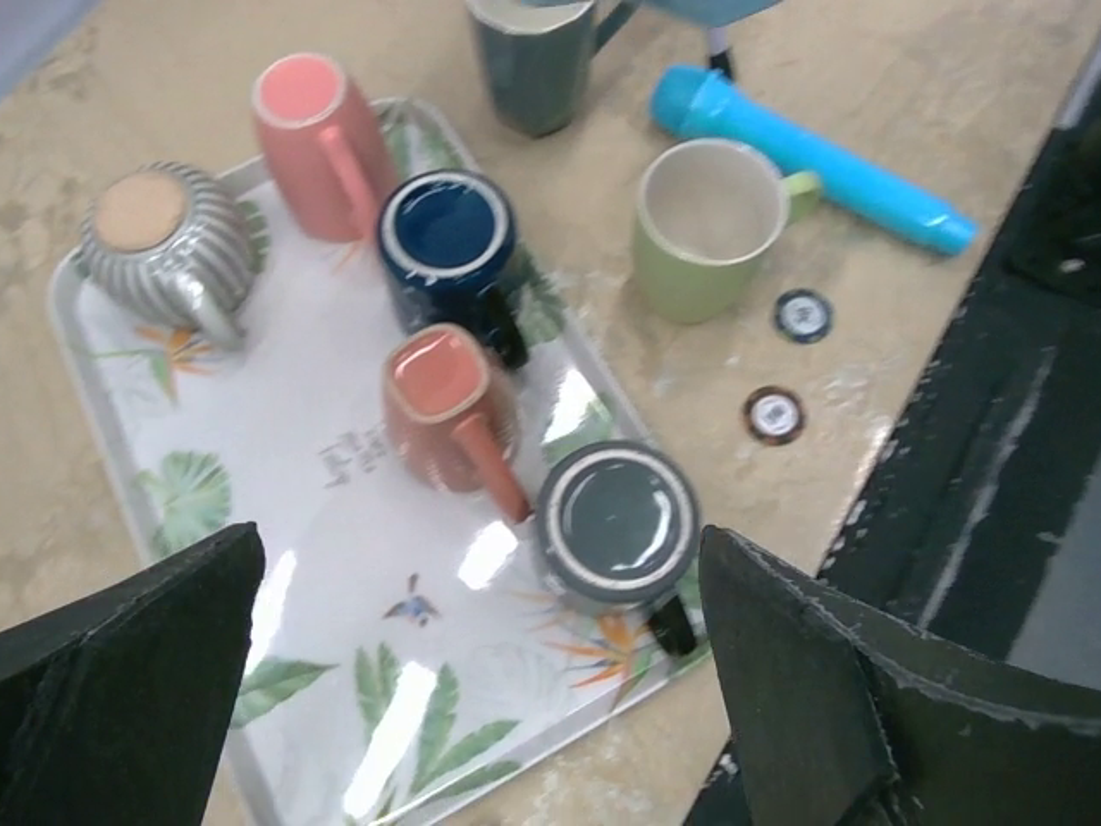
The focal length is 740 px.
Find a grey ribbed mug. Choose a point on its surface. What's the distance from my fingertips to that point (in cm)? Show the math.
Where the fingertips would meet: at (479, 541), depth ≈ 14.8 cm
Grey ribbed mug: at (166, 231), depth ≈ 44.0 cm
Ahead = object depth − fingertip depth = 44.0 − 14.8 = 29.2 cm
Right of the fingertips ≈ -20.3 cm
Down from the fingertips ≈ -13.7 cm
Straight-line distance = √(ahead² + right² + down²) = √(29.2² + (-20.3)² + (-13.7)²) = 38.1 cm
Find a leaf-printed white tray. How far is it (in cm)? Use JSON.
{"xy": [429, 678], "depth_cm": 43.2}
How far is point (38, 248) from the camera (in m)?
0.537
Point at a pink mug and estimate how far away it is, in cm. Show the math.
Pixel: (322, 145)
Edges: (289, 57), (360, 240)
Size in pixels = √((360 − 289)² + (240 − 57)²) = 196 px
Real size ≈ 12.0 cm
Depth = focal length × real size ÷ size in pixels = 740 × 12.0 ÷ 196 = 45.3 cm
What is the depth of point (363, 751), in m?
0.422
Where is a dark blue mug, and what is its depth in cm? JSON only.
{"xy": [449, 228], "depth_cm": 42.4}
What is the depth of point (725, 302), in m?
0.458
